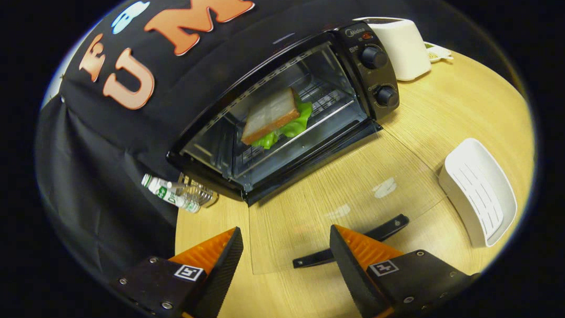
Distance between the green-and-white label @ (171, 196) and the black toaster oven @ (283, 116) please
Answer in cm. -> 35.8cm.
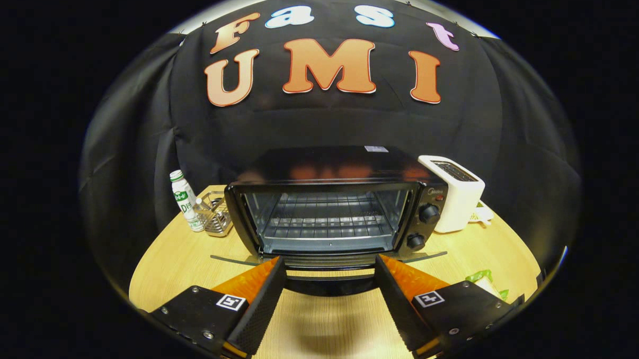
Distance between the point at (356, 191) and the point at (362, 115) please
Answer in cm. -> 50.5cm.
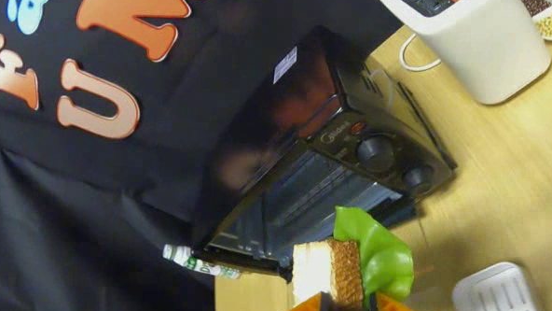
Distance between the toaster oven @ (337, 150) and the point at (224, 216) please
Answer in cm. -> 15.9cm.
